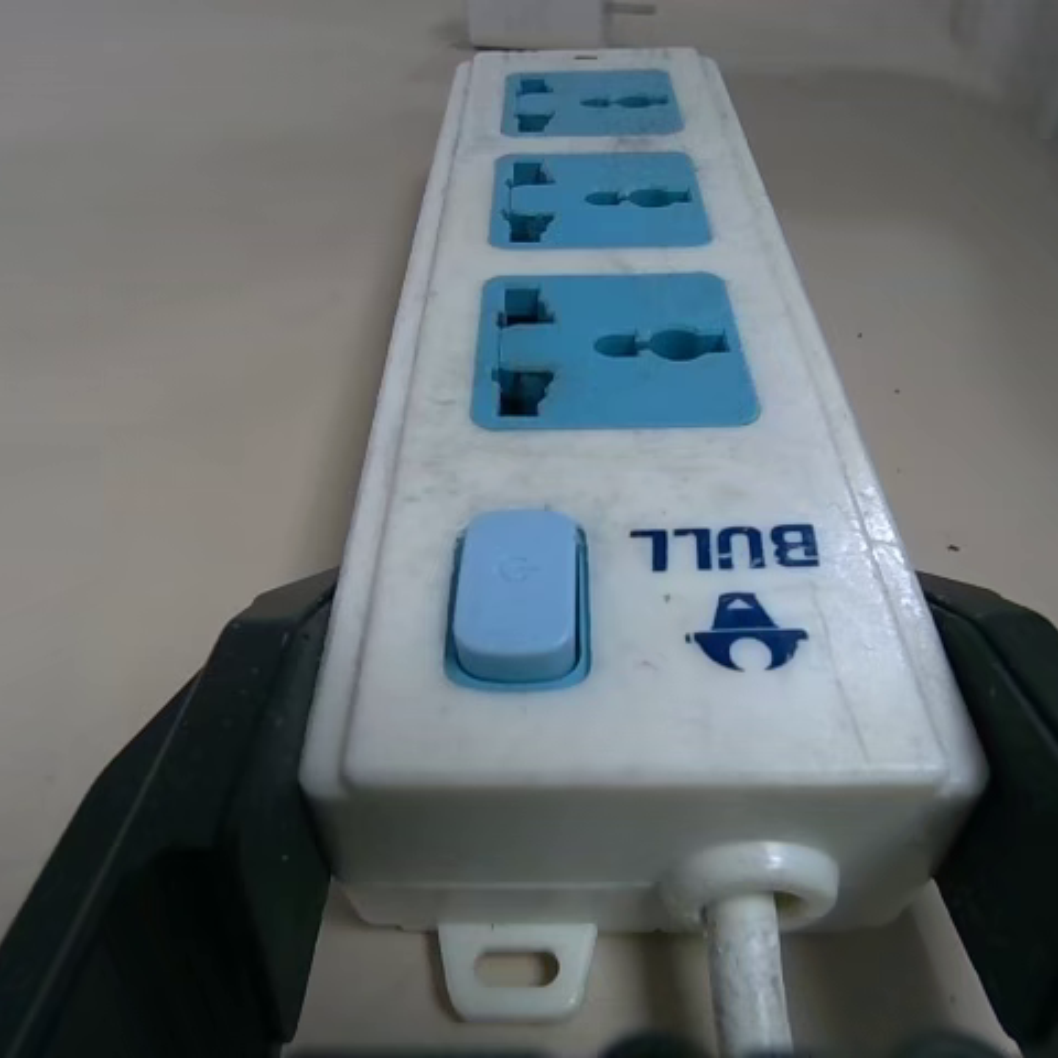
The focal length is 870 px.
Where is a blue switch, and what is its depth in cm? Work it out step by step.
Pixel: (514, 627)
Edges: (455, 597), (583, 597)
Size in the image = 583 - 455 = 128 px
Physical size: about 1.1 cm
Depth = focal length * physical size / size in the image = 870 * 1.1 / 128 = 7.5 cm
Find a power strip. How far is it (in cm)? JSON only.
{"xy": [638, 688], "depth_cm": 7.4}
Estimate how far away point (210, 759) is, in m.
0.064
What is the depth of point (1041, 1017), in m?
0.066
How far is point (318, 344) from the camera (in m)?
0.164
